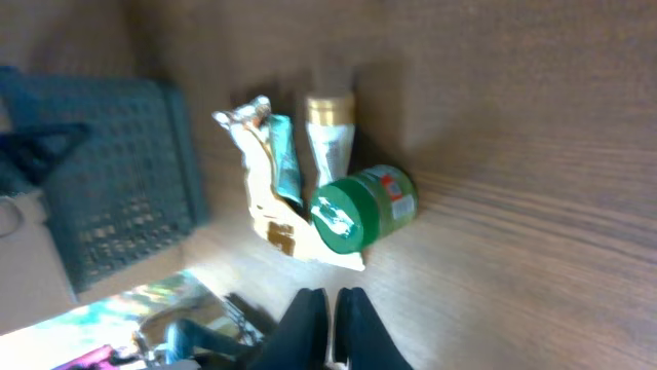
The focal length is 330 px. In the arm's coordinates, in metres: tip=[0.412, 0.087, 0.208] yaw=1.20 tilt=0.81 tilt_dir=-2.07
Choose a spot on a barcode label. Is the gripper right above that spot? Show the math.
Barcode label: pixel (404, 205)
Where the gripper would land: (546, 164)
Offset right in the picture ≈ -0.098 m
Offset up in the picture ≈ -0.054 m
Picture right, in the arm's axes = (cos(yaw), sin(yaw)) = (cos(1.20), sin(1.20)) = (0.362, 0.932)
Picture up, in the arm's axes = (-sin(yaw), cos(yaw)) = (-0.932, 0.362)
Move = offset right * picture right + offset up * picture up = -0.098 * (0.362, 0.932) + (-0.054) * (-0.932, 0.362) = (0.015, -0.111) m
Target = tip + move = (0.412, 0.087) + (0.015, -0.111) = (0.427, -0.024) m
Length of the move = sqrt(0.015^2 + (-0.111)^2) = 0.112 m
Lined up (within 0.02 m)? 0.112 >= 0.02, so no
